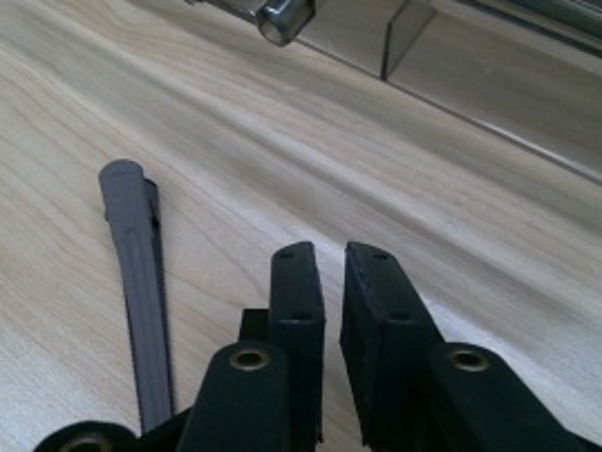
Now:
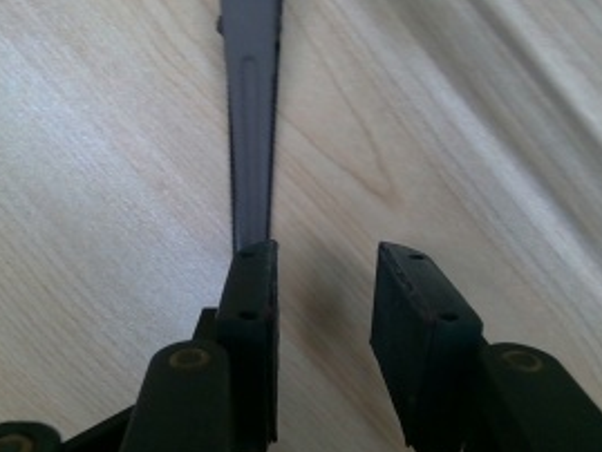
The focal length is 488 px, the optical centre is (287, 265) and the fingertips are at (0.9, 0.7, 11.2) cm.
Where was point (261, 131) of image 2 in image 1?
[149, 284]
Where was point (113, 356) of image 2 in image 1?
out of view
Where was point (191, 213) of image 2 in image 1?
[94, 374]
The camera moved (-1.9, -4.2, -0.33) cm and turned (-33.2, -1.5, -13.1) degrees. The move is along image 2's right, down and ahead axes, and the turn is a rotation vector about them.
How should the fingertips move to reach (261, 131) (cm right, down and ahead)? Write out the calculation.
Same point in image 1: (149, 284)
Lens distortion: small
With the camera's turn undone = (149, 284) rotated by (33.2, 1.5, 13.1) degrees = (175, -64)
Disparity in y = -64 − 131 = -195 px
Pixels from centre = -64 − 265 = -329 px
Depth = (focal length × move down − pixels from centre × move ahead) ÷ disparity = (488 × (-4.2) − (-329) × (-0.33)) ÷ (-195) = (-2049.6 − 108.57) ÷ (-195) = -2158.17 ÷ (-195) = 11.1 cm
Right of the camera = (x − centre x) × depth ÷ focal length = (261 − 287) × 11.1 ÷ 488 = -0.6 cm
Down from the camera = (y − centre y) × depth ÷ focal length = (131 − 265) × 11.1 ÷ 488 = -3.0 cm
Offset = (right, down, depth) − fingertips = (-0.6, -3.0, 11.1) − (0.9, 0.7, 11.2) = (-1.5, -3.7, -0.1) cm
Would the fingertips close on that exact spot? no
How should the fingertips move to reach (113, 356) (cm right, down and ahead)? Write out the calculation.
Same point in image 1: out of view, so can't triangulate
Depth by eye ≈ 12.8 cm
Right of the camera = (x − centre x) × depth ÷ focal length = (113 − 287) × 12.8 ÷ 488 = -4.6 cm
Down from the camera = (y − centre y) × depth ÷ focal length = (356 − 265) × 12.8 ÷ 488 = 2.4 cm
Offset = (right, down, depth) − fingertips = (-4.6, 2.4, 12.8) − (0.9, 0.7, 11.2) = (-5.5, 1.7, 1.6) cm
Would the fingertips close on that exact spot? no
